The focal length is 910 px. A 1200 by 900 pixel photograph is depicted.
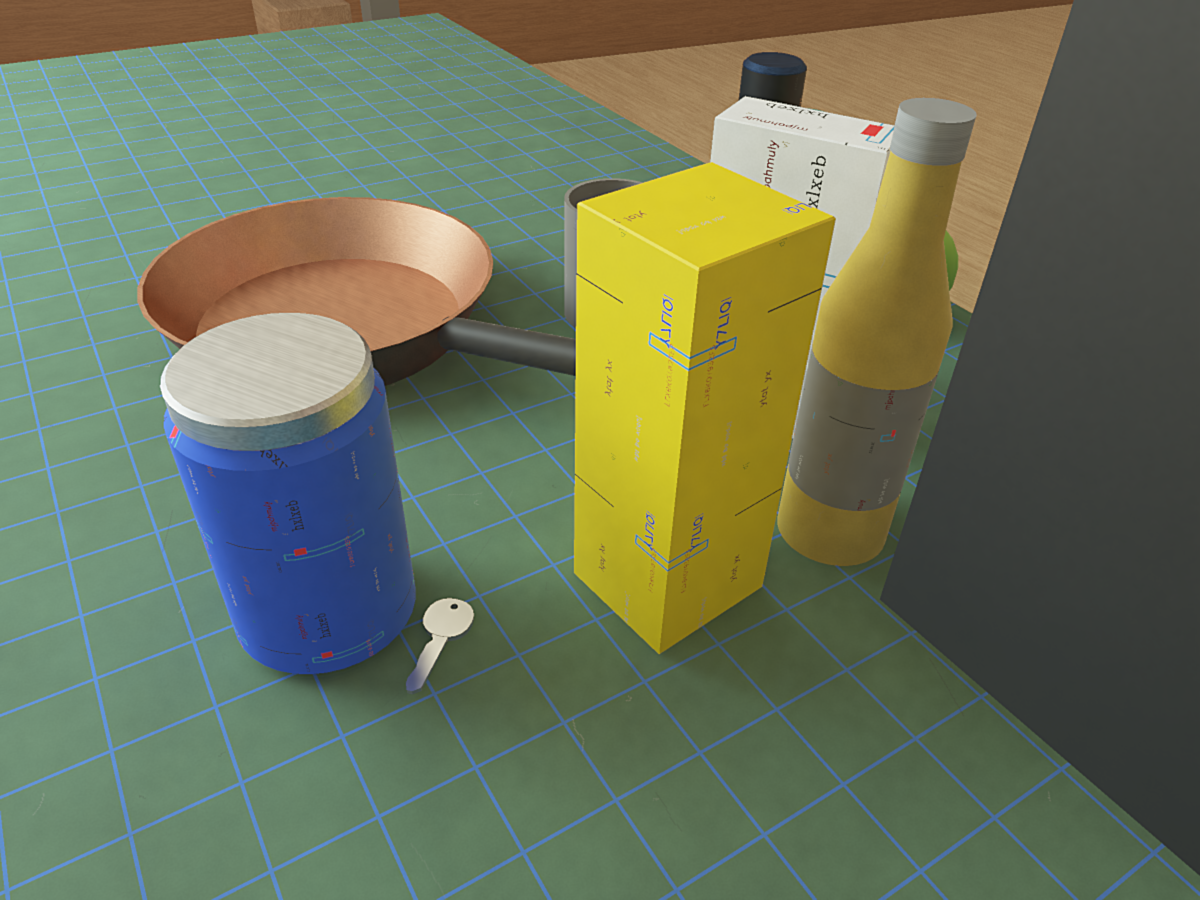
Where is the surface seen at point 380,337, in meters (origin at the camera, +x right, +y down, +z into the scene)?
(-0.156, -0.080, 0.643)

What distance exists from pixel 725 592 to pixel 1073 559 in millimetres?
232

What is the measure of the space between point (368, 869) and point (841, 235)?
375 mm

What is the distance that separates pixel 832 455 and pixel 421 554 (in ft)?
0.721

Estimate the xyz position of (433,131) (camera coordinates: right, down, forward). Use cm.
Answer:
(-17.9, -34.3, 97.5)

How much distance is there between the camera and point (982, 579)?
25.3 centimetres

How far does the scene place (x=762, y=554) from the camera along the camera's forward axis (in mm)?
451

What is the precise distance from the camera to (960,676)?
1.411 feet

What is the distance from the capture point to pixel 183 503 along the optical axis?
510 mm

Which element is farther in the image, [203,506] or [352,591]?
[352,591]

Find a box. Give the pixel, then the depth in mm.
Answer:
(688, 388), 338 mm

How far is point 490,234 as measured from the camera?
78.4 cm

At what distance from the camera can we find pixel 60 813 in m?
0.366

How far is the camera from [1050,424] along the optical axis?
218mm

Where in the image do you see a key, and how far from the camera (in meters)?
(441,632), 0.439 meters

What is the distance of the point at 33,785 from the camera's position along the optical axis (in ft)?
1.231

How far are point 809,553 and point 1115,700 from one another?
25.9 centimetres

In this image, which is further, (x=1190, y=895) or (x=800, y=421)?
(x=800, y=421)

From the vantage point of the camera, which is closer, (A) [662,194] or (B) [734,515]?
(A) [662,194]
